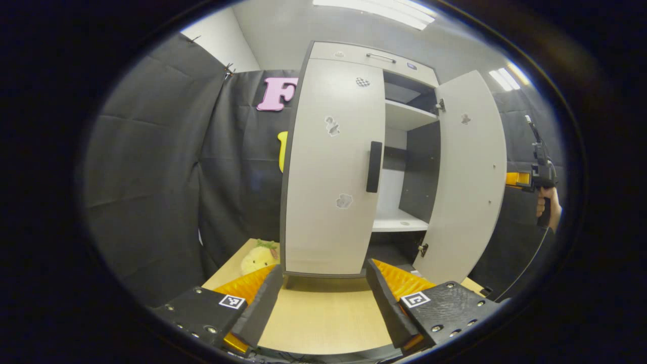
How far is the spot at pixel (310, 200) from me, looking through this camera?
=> 16.9in.
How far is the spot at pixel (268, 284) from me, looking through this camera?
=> 3.9in.
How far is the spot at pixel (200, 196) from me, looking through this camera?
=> 32.4in.
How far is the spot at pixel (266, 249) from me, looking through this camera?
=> 21.9in.
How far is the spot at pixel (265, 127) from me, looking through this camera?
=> 35.0in.
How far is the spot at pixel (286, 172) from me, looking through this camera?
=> 16.4in.
